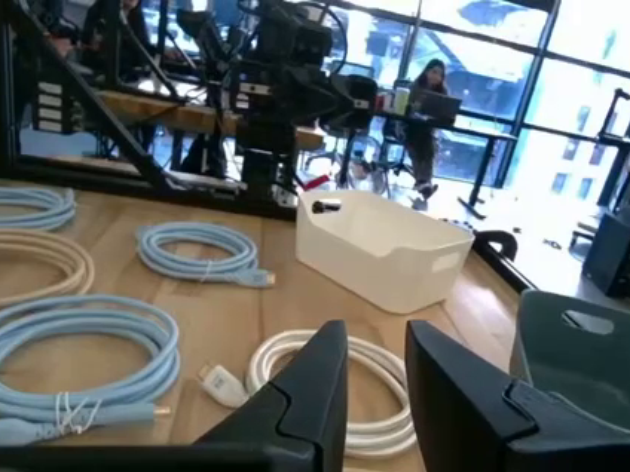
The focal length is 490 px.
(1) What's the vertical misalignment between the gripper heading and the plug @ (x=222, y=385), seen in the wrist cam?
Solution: down by 14.8 cm
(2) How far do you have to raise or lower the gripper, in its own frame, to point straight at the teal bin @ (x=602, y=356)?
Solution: down by 18.7 cm
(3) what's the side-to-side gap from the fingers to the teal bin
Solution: right by 23.7 cm
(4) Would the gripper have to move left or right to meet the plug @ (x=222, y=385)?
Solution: left
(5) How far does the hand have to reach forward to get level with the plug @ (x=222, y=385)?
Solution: 20.2 cm
